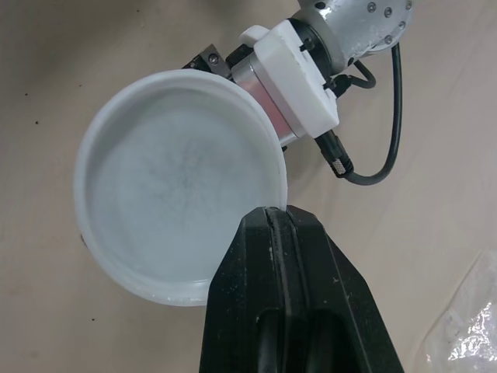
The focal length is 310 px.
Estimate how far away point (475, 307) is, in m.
0.465
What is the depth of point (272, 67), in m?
0.112
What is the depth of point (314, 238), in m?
0.071
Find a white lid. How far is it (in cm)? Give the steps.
Pixel: (180, 155)
Opposite edges: (103, 267), (247, 93)
Size in the image = √((247 − 103)² + (267 − 93)²) = 226 px
Real size ≈ 7.3 cm
Distance = focal length × real size ÷ size in the image = 310 × 7.3 ÷ 226 = 10.0 cm
